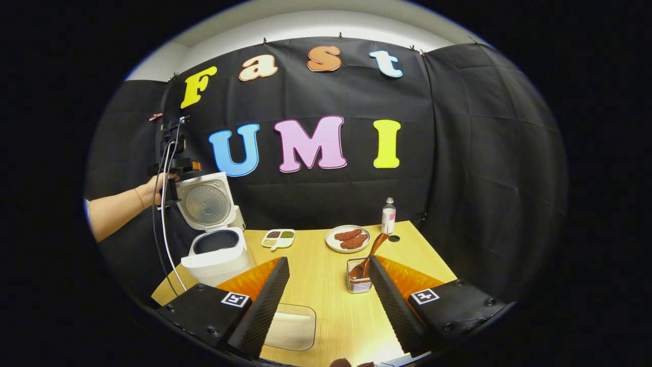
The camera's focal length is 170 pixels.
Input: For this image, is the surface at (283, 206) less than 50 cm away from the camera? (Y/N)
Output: N.
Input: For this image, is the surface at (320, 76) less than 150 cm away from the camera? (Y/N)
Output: Y.
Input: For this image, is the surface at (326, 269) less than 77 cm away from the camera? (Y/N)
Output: Y.
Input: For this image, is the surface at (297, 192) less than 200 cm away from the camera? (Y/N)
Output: Y.
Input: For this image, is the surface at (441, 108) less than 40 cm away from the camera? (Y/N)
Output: N.
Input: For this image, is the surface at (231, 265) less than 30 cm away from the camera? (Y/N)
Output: N.
